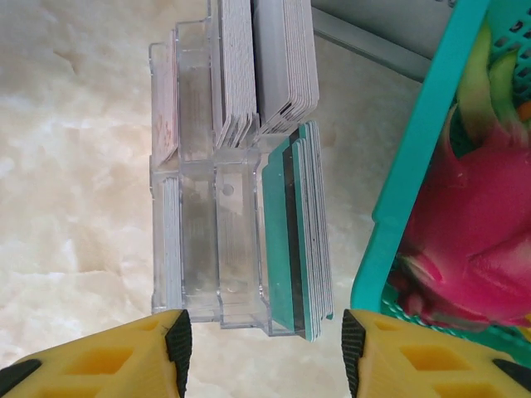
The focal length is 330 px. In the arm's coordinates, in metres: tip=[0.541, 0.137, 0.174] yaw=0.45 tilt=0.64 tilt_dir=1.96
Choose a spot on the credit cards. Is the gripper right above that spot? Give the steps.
Credit cards: pixel (286, 62)
Where the gripper would land: (256, 287)
Offset right in the image ~ 0.011 m
Offset up in the image ~ 0.106 m
Image right, in the arm's axes = (cos(yaw), sin(yaw)) = (cos(0.45), sin(0.45)) = (0.900, 0.435)
Image up, in the arm's axes = (-sin(yaw), cos(yaw)) = (-0.435, 0.900)
Move = offset right * image right + offset up * image up = 0.011 * (0.900, 0.435) + 0.106 * (-0.435, 0.900) = (-0.036, 0.100) m
Target = tip + move = (0.541, 0.137) + (-0.036, 0.100) = (0.505, 0.237) m
Distance to move = sqrt((-0.036)**2 + 0.100**2) = 0.106 m
Lined up (within 0.02 m)? 0.106 >= 0.02, so no
